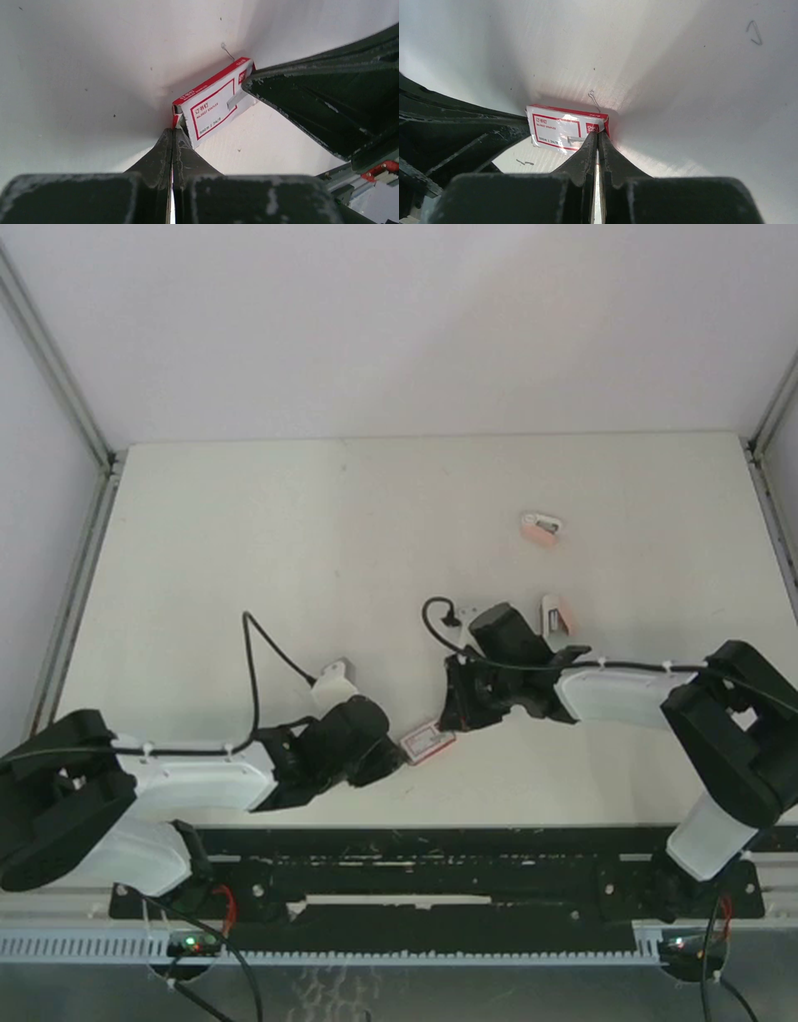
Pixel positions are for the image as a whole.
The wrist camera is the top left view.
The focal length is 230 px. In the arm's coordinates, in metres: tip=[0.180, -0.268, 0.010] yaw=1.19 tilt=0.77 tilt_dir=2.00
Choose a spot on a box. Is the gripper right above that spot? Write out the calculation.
Box: at (214, 108)
Spot straight below the gripper: (168, 131)
Error right in the picture: about 0.032 m
Error up in the picture: about 0.013 m
Picture right, in the arm's axes = (cos(yaw), sin(yaw)) = (cos(1.19), sin(1.19)) = (0.372, 0.928)
Picture up, in the arm's axes = (-sin(yaw), cos(yaw)) = (-0.928, 0.372)
Move = error right * picture right + error up * picture up = 0.032 * (0.372, 0.928) + 0.013 * (-0.928, 0.372) = (0.000, 0.035) m
Target = tip + move = (0.180, -0.268) + (0.000, 0.035) = (0.180, -0.233) m
Distance to move = sqrt(0.000^2 + 0.035^2) = 0.035 m
Lined up (within 0.02 m)? 0.035 >= 0.02, so no
